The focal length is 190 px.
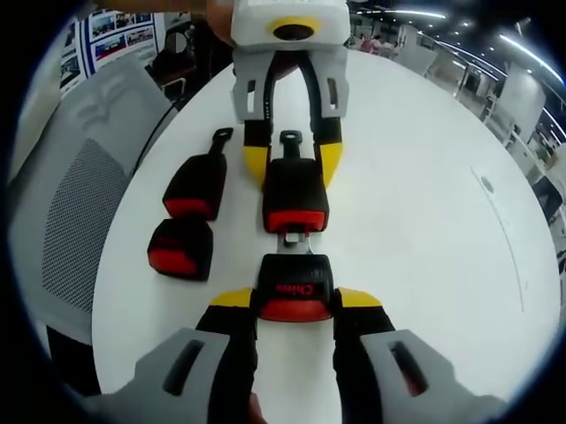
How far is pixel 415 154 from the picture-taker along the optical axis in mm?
235

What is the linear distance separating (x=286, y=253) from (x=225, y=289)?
0.190ft

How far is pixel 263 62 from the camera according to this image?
110mm

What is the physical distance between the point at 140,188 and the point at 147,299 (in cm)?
15.3

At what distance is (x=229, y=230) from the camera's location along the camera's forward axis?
0.17 meters

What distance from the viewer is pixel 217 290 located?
13.4cm

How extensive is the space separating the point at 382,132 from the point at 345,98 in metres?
0.17

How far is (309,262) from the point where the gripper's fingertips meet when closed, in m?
0.03

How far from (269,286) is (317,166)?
111 millimetres

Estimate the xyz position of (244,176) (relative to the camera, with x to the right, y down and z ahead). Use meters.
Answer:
(-0.049, -0.039, 0.206)

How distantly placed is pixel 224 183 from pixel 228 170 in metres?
0.04

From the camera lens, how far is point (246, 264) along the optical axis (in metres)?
0.15

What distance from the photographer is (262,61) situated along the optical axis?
109 mm

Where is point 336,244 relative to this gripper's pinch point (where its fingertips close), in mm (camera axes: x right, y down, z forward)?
(39, -32, 36)

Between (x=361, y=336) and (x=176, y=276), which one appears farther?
(x=176, y=276)

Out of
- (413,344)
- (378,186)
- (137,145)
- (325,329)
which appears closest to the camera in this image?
(413,344)

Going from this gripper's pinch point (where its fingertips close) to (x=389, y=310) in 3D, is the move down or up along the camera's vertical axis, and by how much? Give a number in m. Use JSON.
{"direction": "down", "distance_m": 0.023}

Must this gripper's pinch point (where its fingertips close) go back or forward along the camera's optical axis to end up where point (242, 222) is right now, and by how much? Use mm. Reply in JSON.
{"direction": "forward", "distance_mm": 46}

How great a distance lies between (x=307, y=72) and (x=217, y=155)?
11.9 cm

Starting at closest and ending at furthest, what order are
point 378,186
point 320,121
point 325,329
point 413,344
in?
point 413,344 → point 325,329 → point 320,121 → point 378,186

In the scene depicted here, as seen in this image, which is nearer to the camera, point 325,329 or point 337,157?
point 325,329

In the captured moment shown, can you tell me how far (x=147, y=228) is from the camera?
16.1 centimetres

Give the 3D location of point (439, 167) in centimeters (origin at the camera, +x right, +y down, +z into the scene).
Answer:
(24.5, -7.0, 22.2)

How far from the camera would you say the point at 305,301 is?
10.8 centimetres

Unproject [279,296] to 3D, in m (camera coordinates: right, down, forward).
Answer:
(-0.006, 0.054, 0.110)

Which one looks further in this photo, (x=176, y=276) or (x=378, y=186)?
(x=378, y=186)

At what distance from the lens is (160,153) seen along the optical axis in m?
0.24
